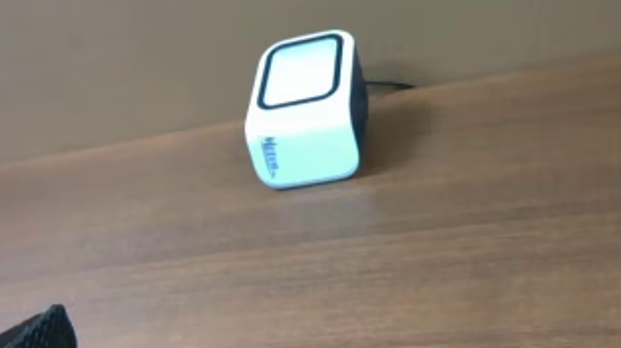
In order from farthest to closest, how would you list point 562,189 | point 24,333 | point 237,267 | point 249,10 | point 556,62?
point 249,10 → point 556,62 → point 237,267 → point 562,189 → point 24,333

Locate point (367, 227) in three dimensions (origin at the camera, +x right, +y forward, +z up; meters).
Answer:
(0.041, 0.456, -0.037)

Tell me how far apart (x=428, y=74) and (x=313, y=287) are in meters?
0.285

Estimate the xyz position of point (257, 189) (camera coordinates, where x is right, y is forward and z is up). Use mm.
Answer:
(-42, 554, -12)

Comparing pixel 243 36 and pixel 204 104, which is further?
pixel 204 104

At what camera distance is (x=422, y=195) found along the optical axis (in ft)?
1.533

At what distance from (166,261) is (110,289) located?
0.042 meters

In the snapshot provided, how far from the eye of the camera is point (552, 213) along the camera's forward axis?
40.1 cm

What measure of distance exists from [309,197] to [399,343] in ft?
0.605

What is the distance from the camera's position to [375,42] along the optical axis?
61.4cm

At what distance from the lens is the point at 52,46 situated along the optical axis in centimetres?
70.6

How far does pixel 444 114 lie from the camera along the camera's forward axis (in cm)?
56.2

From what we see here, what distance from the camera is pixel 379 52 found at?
2.032 feet

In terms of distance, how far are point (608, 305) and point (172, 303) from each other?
278mm

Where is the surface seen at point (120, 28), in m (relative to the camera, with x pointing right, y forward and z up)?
(-0.192, 0.675, 0.150)

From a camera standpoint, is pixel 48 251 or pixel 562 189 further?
pixel 48 251

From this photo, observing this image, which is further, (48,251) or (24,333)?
(48,251)

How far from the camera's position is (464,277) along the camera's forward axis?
0.381 metres

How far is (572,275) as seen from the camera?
1.150 feet

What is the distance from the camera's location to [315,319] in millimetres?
394

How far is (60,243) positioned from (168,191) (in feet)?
0.318

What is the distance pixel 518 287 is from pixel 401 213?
117mm

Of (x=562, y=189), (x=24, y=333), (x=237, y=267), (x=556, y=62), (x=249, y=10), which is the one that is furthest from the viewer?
(x=249, y=10)
